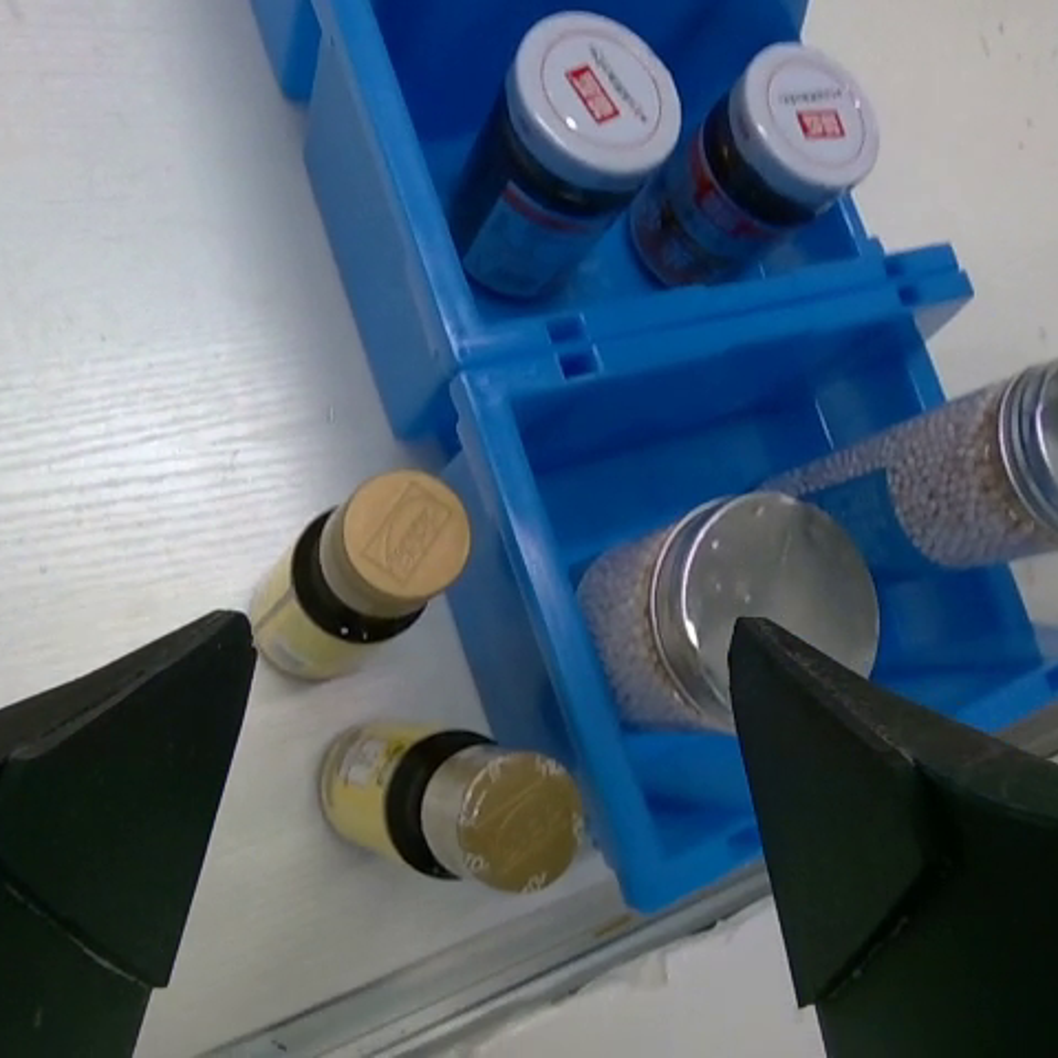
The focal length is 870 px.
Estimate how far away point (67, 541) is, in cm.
29.5
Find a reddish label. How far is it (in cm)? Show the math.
Pixel: (585, 82)
Endpoints: (576, 68), (610, 119)
Size in pixels = √((610 - 576)² + (119 - 68)²) = 61 px
Physical size ≈ 2.1 cm
Distance = focal length × physical size / size in pixels = 870 × 2.1 / 61 = 30.0 cm
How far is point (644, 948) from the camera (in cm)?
33.4
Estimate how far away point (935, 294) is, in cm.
30.4
